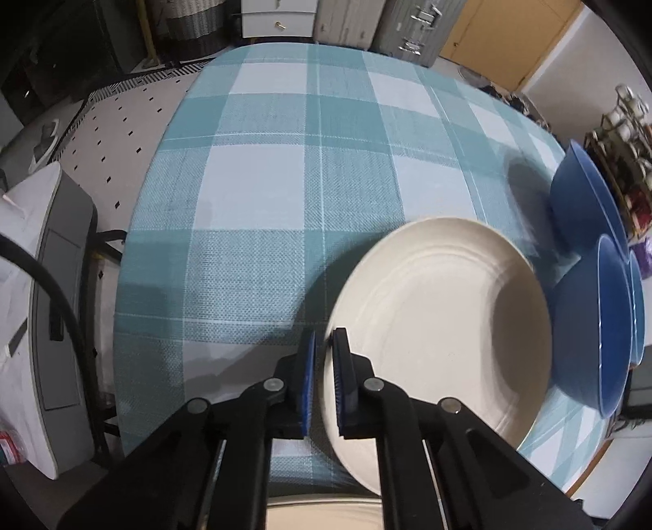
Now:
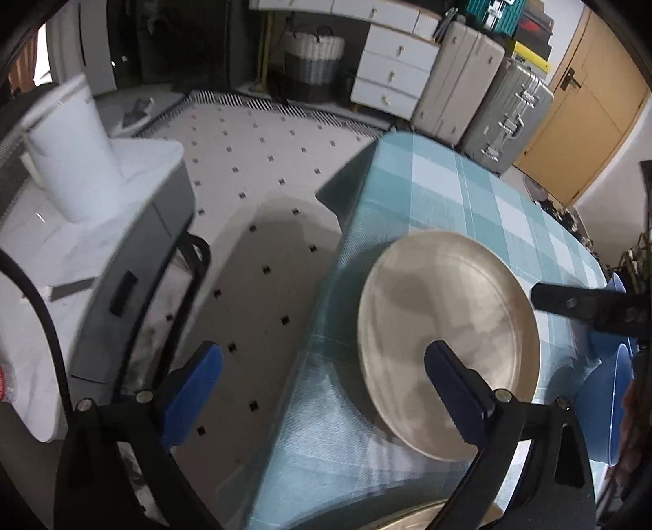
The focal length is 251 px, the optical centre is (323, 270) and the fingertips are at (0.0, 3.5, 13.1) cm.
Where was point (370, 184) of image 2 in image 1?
[175, 121]
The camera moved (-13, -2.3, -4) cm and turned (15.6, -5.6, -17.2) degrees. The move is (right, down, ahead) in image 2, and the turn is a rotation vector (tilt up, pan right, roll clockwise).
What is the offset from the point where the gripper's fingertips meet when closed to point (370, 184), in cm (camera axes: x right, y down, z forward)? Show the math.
Same point in image 1: (175, 121)
Lens distortion: too large to triangulate
Depth by eye ≈ 25.5 cm
Right of the camera ≈ 5.0 cm
Down from the camera ≈ -9.3 cm
Offset = (right, down, depth) - fingertips = (5.0, -9.3, 25.5) - (0.0, 3.5, 13.1) = (5.0, -12.8, 12.4) cm
Between the fingers? no
